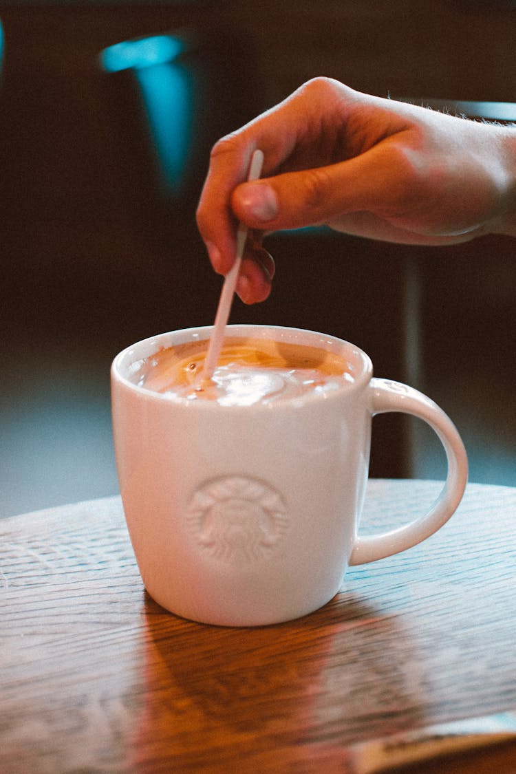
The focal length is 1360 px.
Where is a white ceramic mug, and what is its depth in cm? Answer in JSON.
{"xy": [260, 486], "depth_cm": 44.4}
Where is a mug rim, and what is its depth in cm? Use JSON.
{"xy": [236, 329], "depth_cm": 51.3}
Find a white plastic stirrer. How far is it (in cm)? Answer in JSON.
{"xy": [229, 283], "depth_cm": 47.7}
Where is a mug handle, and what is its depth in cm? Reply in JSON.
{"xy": [453, 482], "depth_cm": 48.1}
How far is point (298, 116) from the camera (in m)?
0.537
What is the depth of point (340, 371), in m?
0.490
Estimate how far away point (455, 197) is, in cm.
54.5
